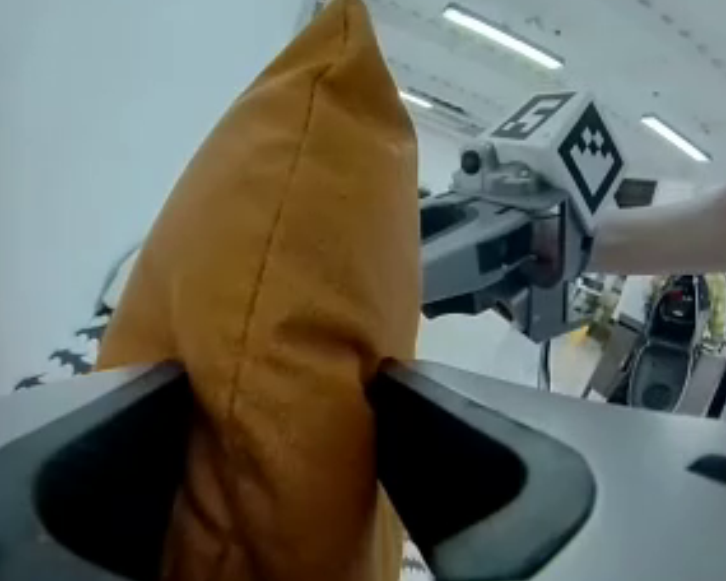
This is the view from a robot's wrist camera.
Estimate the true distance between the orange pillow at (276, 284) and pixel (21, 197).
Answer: 27.6 cm
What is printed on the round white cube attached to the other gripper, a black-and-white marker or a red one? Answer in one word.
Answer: Black-and-white
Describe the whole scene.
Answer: A gripper's two jaws are pinching a soft, brownish-orange pillow in a bright room with white walls. To the right is another grey gripper with a cube covered in black-and-white markers, and a bare arm reaches in behind it. Strip lights run along the ceiling, and part of a dark-patterned fabric shows at the left.
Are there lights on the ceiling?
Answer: Yes, long white strip lights.
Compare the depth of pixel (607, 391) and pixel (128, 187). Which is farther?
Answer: Pixel (607, 391)
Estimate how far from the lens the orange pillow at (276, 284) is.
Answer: 10.3 cm
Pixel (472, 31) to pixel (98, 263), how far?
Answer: 422.3 cm
